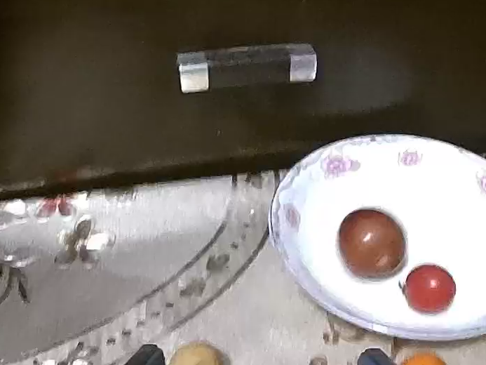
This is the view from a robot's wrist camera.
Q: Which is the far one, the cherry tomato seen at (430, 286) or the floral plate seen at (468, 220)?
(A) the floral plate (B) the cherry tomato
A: A
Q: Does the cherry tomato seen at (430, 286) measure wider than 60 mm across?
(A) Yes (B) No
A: B
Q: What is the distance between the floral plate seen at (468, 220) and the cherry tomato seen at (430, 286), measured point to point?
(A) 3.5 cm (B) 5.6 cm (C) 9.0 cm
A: C
